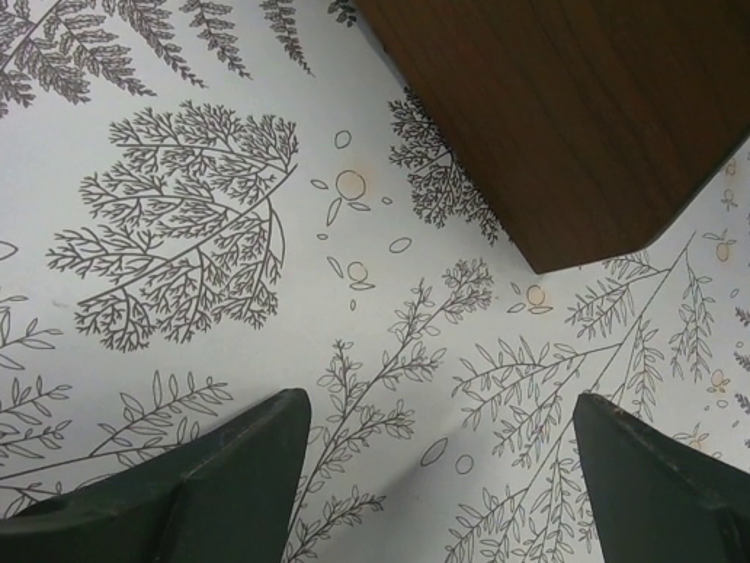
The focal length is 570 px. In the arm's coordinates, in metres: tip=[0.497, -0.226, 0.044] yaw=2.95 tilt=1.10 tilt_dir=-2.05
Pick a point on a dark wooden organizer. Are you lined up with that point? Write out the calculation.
Dark wooden organizer: pixel (590, 101)
Where the gripper would land, going straight down: (403, 406)
Gap right in the picture ≈ 0.022 m
Gap up in the picture ≈ 0.072 m
Picture right, in the arm's axes = (cos(yaw), sin(yaw)) = (cos(2.95), sin(2.95)) = (-0.982, 0.190)
Picture up, in the arm's axes = (-sin(yaw), cos(yaw)) = (-0.190, -0.982)
Move = gap right * picture right + gap up * picture up = 0.022 * (-0.982, 0.190) + 0.072 * (-0.190, -0.982) = (-0.035, -0.067) m
New position = tip + move = (0.497, -0.226) + (-0.035, -0.067) = (0.462, -0.293) m
Length of the move = sqrt((-0.035)^2 + (-0.067)^2) = 0.076 m
Lined up (within 0.02 m)? 0.076 >= 0.02, so no
